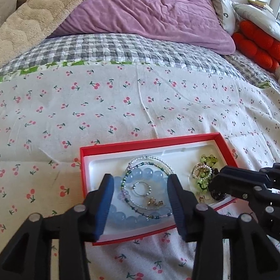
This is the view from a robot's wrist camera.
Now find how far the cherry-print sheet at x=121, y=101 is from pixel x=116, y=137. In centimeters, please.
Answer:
Measured in 3D, the distance from pixel x=116, y=137 to the cherry-print sheet at x=121, y=101 is 8.4 centimeters.
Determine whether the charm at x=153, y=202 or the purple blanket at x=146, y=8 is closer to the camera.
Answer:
Out of the charm at x=153, y=202 and the purple blanket at x=146, y=8, closest to the camera is the charm.
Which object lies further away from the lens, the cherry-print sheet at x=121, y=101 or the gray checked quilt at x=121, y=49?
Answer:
In this photo, of the cherry-print sheet at x=121, y=101 and the gray checked quilt at x=121, y=49, the more distant one is the gray checked quilt.
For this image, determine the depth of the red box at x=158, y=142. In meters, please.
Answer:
The z-distance from the camera to the red box at x=158, y=142 is 0.168 meters.
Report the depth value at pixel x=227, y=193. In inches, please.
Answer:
From the lens, pixel x=227, y=193 is about 5.2 inches away.
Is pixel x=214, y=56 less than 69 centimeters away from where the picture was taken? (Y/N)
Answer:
Y
